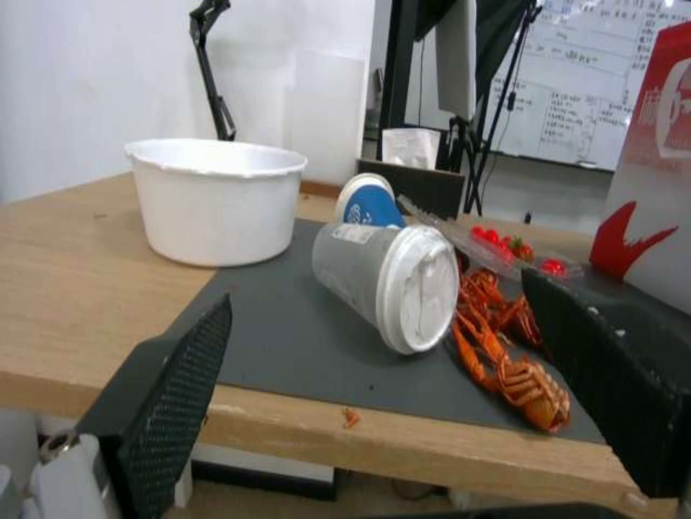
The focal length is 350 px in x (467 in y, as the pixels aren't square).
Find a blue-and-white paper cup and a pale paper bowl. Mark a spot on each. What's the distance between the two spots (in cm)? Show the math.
Blue-and-white paper cup: pixel (366, 205), depth ≈ 44.9 cm
Pale paper bowl: pixel (215, 197), depth ≈ 38.2 cm
Difference in the image plane ≈ 17.0 cm
Depth difference = 44.9 - 38.2 = 6.7 cm
Total distance = √(difference in the image plane² + depth difference²) = √(17.0² + 6.7²) = 18.3 cm
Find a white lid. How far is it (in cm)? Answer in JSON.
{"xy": [389, 281], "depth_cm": 27.9}
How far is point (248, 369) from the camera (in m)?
0.278
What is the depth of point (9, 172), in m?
0.901
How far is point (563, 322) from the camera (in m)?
0.099
